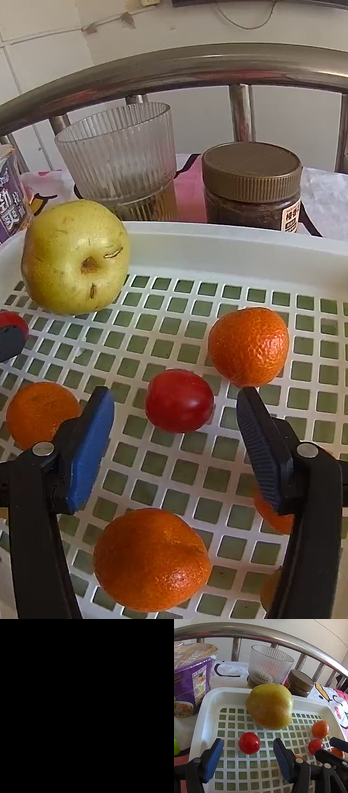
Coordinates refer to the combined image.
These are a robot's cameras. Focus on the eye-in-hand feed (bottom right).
The cherry tomato located at (x=249, y=743) measures 3 centimeters across.
From where the picture was taken, the steel rail located at (x=232, y=630) is about 25 centimeters away.
The cherry tomato located at (x=249, y=743) sits 13 centimeters from the camera.
